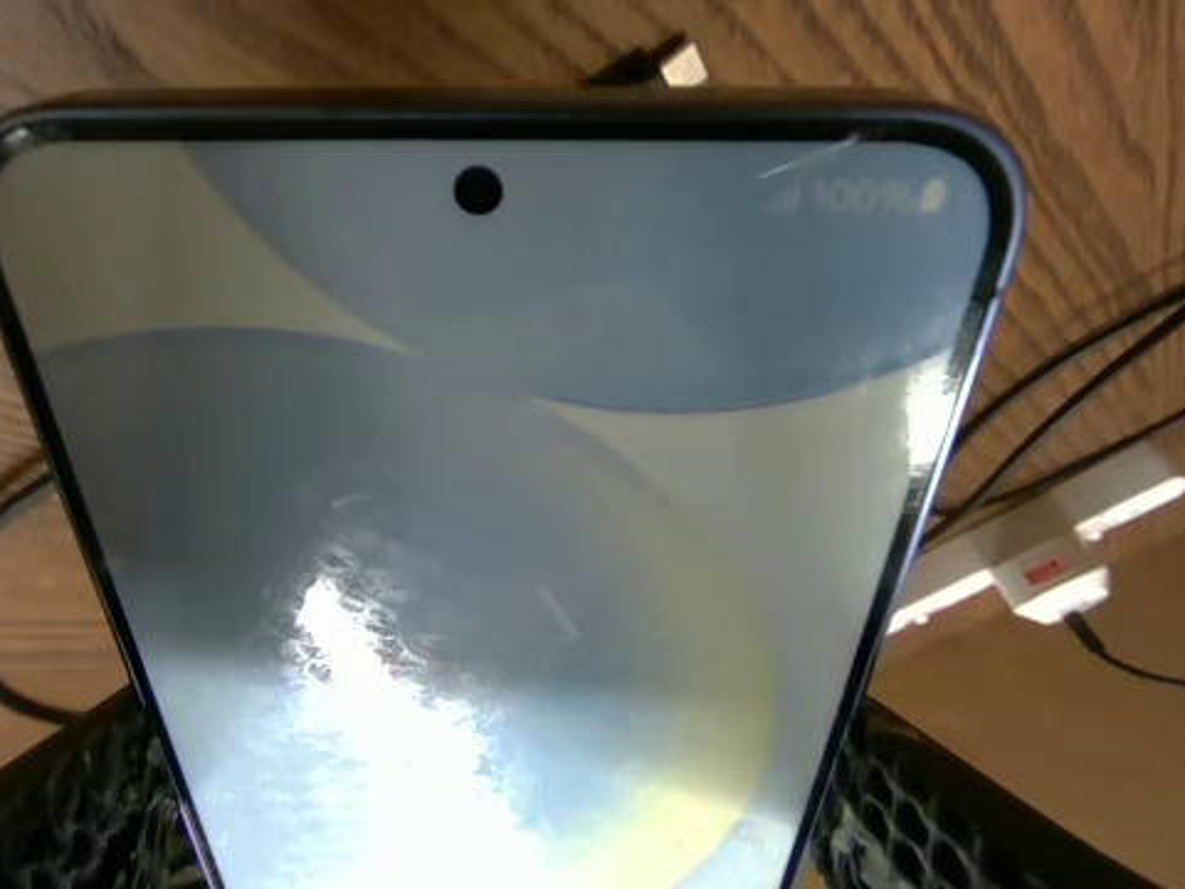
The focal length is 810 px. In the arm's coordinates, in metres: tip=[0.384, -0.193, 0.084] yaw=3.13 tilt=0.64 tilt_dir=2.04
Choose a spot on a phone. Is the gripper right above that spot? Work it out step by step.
Phone: at (497, 361)
Where the gripper would land: (505, 729)
Offset right in the picture ≈ 0.005 m
Offset up in the picture ≈ 0.048 m
Picture right, in the arm's axes = (cos(yaw), sin(yaw)) = (cos(3.13), sin(3.13)) = (-1.000, 0.012)
Picture up, in the arm's axes = (-sin(yaw), cos(yaw)) = (-0.012, -1.000)
Move = offset right · picture right + offset up · picture up = 0.005 · (-1.000, 0.012) + 0.048 · (-0.012, -1.000) = (-0.006, -0.048) m
Goal = tip + move = (0.384, -0.193) + (-0.006, -0.048) = (0.378, -0.241) m
Length of the move = √((-0.006)² + (-0.048)²) = 0.048 m
Lined up (within 0.02 m)? 0.048 ≥ 0.02, so no
